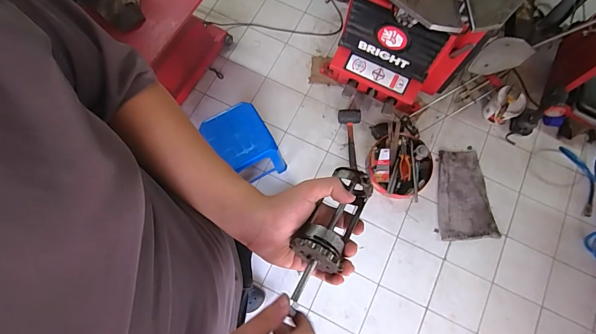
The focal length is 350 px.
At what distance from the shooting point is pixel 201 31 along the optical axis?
1447mm

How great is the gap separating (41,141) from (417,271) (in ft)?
4.419

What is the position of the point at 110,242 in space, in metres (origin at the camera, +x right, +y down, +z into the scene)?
(-0.111, 0.045, 0.207)

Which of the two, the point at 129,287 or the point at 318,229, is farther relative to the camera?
the point at 318,229

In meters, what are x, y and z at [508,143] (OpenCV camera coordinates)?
(0.901, -0.100, 1.472)

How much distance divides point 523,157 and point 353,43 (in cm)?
88.3

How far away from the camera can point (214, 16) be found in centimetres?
159.8

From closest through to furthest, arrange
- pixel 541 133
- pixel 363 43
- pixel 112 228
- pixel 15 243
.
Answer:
pixel 15 243 → pixel 112 228 → pixel 363 43 → pixel 541 133

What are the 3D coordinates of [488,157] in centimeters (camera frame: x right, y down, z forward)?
(80.7, -4.2, 146.0)

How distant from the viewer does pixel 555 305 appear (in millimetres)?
1291

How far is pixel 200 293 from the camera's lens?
32.8 centimetres

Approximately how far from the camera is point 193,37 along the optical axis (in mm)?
1434

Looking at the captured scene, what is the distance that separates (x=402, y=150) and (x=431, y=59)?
40.8cm

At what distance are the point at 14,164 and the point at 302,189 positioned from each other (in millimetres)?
227

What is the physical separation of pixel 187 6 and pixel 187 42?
1.164ft

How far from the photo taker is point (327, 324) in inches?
49.38

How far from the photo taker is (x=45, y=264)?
17.0cm

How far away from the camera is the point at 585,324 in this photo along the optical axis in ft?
4.214

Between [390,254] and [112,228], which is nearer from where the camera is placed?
[112,228]

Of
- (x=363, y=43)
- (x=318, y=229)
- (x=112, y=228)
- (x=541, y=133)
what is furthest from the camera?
(x=541, y=133)

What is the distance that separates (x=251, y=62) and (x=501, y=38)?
3.185ft

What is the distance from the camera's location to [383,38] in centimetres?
115.4
